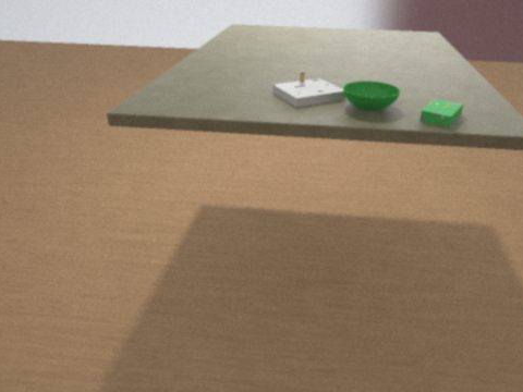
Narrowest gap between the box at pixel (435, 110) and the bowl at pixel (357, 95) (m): 0.066 m
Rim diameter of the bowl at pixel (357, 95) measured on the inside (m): 0.126 m
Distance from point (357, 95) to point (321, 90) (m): 0.128 m
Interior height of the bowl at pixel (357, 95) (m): 0.037 m
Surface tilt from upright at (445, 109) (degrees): 89°
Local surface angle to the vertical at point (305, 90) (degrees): 90°
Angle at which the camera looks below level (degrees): 30°
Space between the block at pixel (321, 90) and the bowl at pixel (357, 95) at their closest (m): 0.016 m
